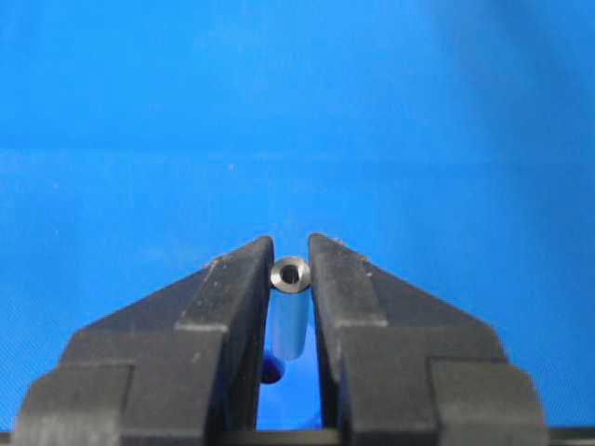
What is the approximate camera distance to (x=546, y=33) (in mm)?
435

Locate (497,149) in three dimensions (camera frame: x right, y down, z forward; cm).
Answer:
(12.3, -5.0, 36.5)

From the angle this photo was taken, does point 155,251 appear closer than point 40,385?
No

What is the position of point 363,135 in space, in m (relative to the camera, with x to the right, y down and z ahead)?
(0.042, -0.058, 0.360)

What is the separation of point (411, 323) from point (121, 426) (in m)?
0.05

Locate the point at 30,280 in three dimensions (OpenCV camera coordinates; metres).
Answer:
(-0.123, 0.023, 0.281)

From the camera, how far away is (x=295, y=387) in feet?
0.71

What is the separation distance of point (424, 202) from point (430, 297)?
0.760ft

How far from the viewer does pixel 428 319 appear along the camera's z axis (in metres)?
0.10

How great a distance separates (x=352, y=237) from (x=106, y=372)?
23.9 centimetres

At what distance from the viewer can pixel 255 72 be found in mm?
381

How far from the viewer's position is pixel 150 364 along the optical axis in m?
0.09

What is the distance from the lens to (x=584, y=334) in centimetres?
29.5

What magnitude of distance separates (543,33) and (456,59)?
0.261 ft

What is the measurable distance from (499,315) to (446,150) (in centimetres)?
11.0

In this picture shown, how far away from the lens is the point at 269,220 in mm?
317

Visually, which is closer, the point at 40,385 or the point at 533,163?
the point at 40,385

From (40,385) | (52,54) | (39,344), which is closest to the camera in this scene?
(40,385)

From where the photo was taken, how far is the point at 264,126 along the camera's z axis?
0.36 meters

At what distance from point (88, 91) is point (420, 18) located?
0.765 feet

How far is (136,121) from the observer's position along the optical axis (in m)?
0.35

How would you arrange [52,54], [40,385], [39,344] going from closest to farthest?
1. [40,385]
2. [39,344]
3. [52,54]

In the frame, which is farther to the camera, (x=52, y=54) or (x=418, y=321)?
(x=52, y=54)
